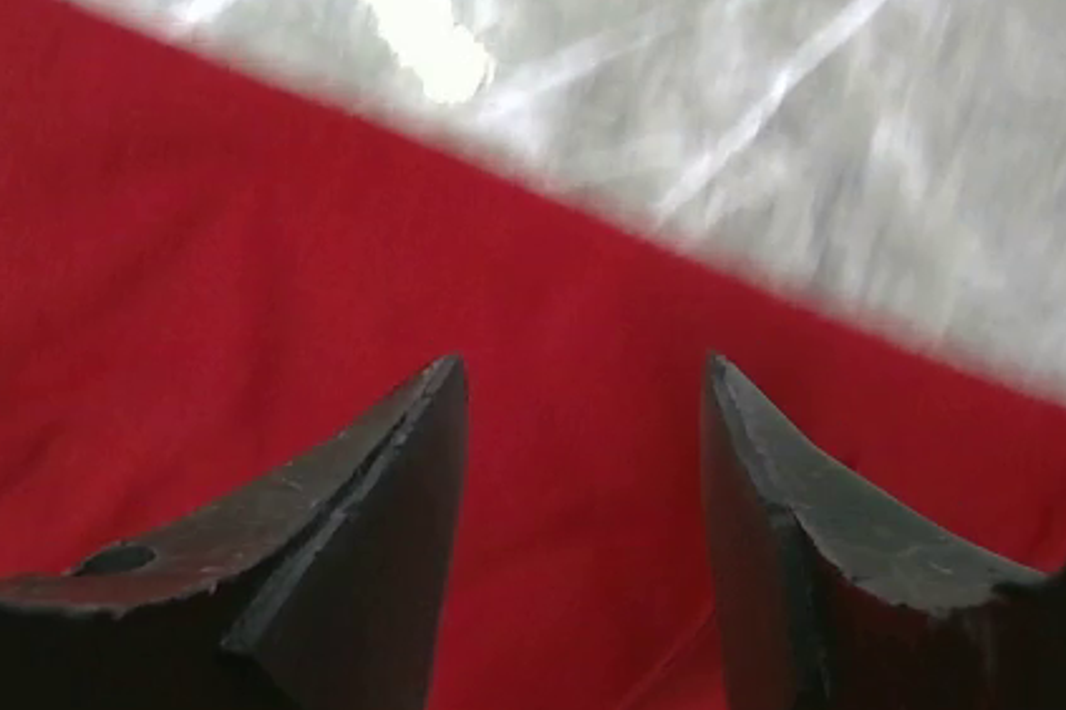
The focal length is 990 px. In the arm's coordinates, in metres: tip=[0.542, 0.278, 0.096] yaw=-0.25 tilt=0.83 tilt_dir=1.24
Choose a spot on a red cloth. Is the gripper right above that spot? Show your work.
Red cloth: at (104, 270)
Spot straight below the gripper: (565, 328)
Gap right in the picture: about -0.097 m
Gap up in the picture: about 0.012 m
Picture right, in the arm's axes = (cos(yaw), sin(yaw)) = (cos(-0.25), sin(-0.25)) = (0.969, -0.247)
Picture up, in the arm's axes = (-sin(yaw), cos(yaw)) = (0.247, 0.969)
Move = gap right * picture right + gap up * picture up = -0.097 * (0.969, -0.247) + 0.012 * (0.247, 0.969) = (-0.091, 0.036) m
New position = tip + move = (0.542, 0.278) + (-0.091, 0.036) = (0.451, 0.314) m
Length of the move = sqrt((-0.091)^2 + 0.036^2) = 0.098 m
Lined up (within 0.02 m)? 0.098 >= 0.02, so no
